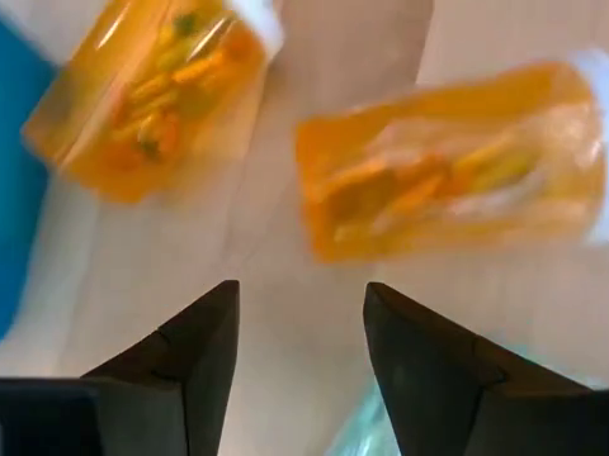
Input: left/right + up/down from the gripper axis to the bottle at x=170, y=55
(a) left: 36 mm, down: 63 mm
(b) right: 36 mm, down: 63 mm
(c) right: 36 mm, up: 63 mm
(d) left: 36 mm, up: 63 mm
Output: d
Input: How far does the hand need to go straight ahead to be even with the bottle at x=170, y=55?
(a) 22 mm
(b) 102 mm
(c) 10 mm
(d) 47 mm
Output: a
